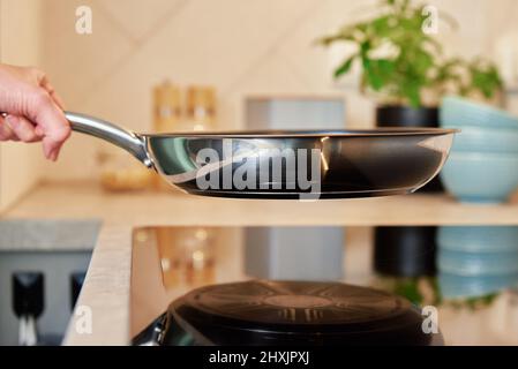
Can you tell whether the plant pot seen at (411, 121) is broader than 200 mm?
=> no
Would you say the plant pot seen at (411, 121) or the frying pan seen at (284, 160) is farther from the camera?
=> plant pot
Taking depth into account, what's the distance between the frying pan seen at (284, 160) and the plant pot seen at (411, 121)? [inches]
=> 41.5
